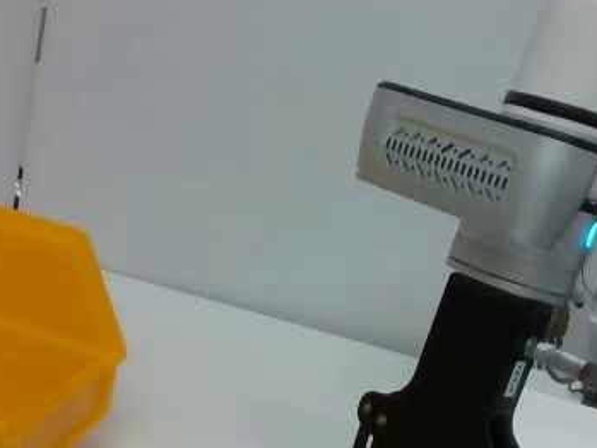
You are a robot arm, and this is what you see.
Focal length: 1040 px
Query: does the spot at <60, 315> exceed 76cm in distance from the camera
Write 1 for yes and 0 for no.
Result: 0
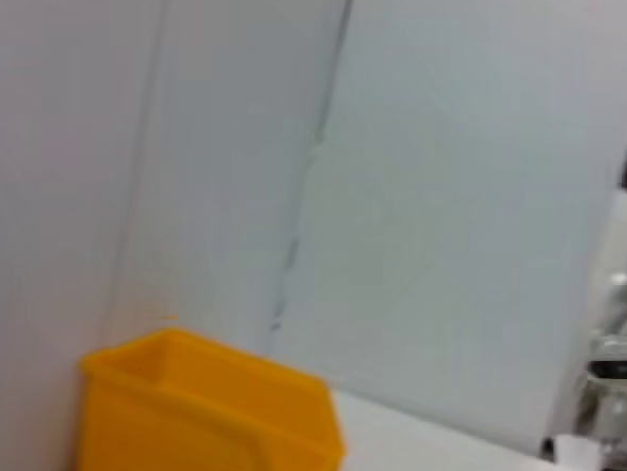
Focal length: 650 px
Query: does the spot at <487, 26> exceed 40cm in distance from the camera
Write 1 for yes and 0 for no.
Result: 1
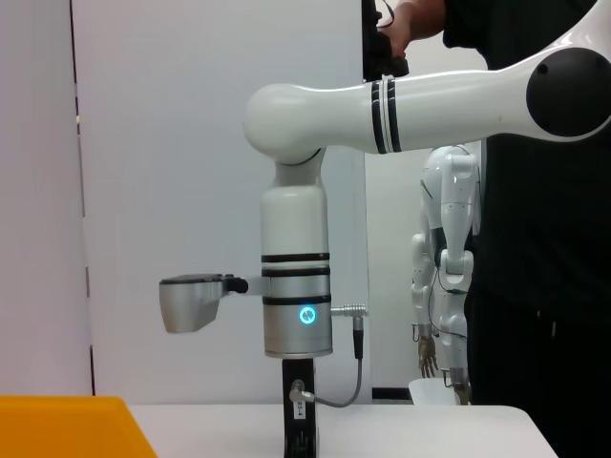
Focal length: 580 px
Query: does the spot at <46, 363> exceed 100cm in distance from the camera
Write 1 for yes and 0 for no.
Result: 0
